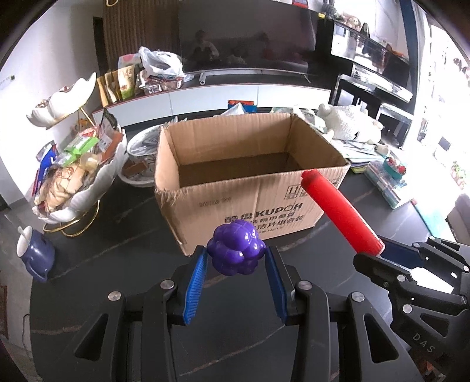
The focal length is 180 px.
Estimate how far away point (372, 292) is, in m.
0.221
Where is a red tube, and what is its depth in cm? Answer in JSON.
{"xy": [363, 239], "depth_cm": 11.9}
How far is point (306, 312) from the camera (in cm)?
5.9
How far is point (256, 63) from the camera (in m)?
1.196
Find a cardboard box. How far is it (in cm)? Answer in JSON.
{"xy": [221, 170], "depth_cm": 31.8}
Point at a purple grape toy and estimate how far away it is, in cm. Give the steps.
Position in the image: (235, 248)
Opposite edges: (212, 258), (260, 239)
Apparent size = √((260 − 212)² + (258 − 239)²) = 52 px
Real size ≈ 3.3 cm
Depth = focal length × real size / apparent size = 180 × 3.3 / 52 = 11.4 cm
